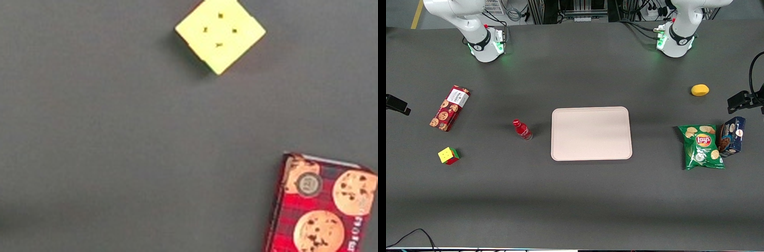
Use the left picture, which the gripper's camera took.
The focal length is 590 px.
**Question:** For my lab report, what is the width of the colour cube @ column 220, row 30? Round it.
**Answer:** Approximately 0.06 metres

